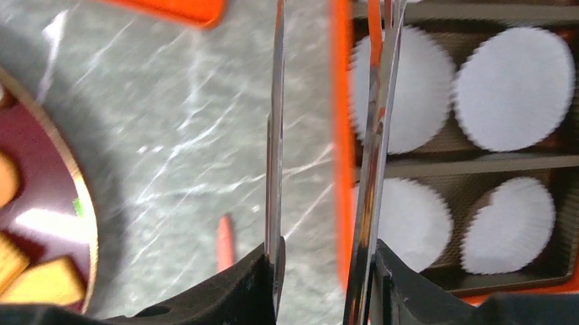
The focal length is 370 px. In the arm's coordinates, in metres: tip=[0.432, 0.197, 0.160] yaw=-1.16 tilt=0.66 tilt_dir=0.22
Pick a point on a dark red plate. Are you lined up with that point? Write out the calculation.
Dark red plate: at (47, 218)
Spot straight below the gripper: (307, 181)
Error right in the image ≈ -0.192 m
Error up in the image ≈ -0.020 m
Image right, in the arm's axes = (cos(yaw), sin(yaw)) = (cos(-1.16), sin(-1.16)) = (0.399, -0.917)
Image up, in the arm's axes = (-sin(yaw), cos(yaw)) = (0.917, 0.399)
Move = error right * image right + error up * image up = -0.192 * (0.399, -0.917) + (-0.020) * (0.917, 0.399) = (-0.095, 0.168) m
Target = tip + move = (0.432, 0.197) + (-0.095, 0.168) = (0.337, 0.365) m
Length of the move = sqrt((-0.095)^2 + 0.168^2) = 0.193 m
Lined up (within 0.02 m)? 0.193 >= 0.02, so no
